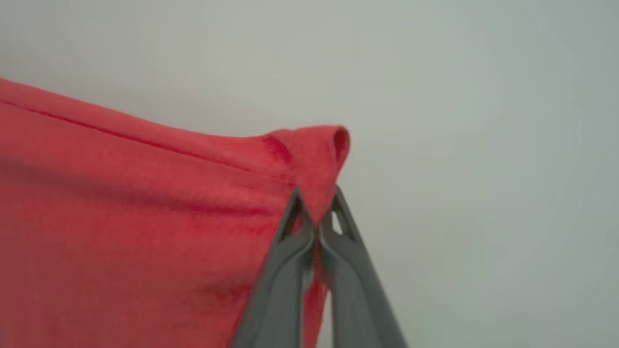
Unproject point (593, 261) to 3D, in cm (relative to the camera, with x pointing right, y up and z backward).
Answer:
(26.0, -8.0, -29.0)

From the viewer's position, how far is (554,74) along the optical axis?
0.735 feet

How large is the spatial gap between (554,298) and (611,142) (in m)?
0.16

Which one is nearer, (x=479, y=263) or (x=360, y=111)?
(x=360, y=111)

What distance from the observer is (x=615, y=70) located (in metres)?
0.22

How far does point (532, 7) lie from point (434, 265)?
0.724 feet

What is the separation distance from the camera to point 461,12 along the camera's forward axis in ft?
0.70

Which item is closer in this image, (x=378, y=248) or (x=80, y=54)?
(x=80, y=54)

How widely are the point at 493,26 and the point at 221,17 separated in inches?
7.26

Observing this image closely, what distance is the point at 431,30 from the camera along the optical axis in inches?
8.65

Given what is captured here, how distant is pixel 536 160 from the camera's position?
0.829ft

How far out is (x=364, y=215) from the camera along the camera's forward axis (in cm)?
29.2

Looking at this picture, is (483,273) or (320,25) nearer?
(320,25)

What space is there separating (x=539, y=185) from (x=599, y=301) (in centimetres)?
16.0

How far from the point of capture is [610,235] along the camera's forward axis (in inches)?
10.86

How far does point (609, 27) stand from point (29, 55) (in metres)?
0.42

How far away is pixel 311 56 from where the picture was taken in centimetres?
23.5

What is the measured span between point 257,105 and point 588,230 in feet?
0.99

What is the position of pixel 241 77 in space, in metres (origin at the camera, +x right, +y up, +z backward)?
(-0.051, 0.072, -0.247)

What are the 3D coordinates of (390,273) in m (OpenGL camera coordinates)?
(0.078, -0.096, -0.318)

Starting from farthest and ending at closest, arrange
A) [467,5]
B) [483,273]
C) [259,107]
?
[483,273] > [259,107] > [467,5]

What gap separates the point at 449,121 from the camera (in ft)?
0.81

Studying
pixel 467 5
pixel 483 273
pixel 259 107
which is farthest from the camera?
pixel 483 273
